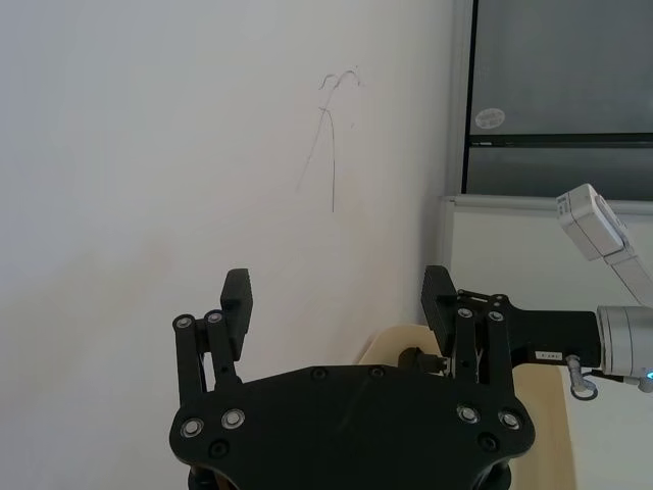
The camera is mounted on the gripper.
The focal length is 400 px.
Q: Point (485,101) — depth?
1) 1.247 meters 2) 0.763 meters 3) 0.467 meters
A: 1
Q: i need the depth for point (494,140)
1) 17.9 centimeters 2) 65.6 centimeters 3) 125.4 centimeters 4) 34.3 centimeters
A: 3
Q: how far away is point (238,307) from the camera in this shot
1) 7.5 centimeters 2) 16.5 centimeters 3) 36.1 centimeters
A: 2
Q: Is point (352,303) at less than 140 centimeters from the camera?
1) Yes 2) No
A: 1
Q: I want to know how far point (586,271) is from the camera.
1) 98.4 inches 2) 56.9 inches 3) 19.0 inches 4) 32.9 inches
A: 4
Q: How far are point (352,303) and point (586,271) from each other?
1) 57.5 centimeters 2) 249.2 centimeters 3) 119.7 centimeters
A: 1
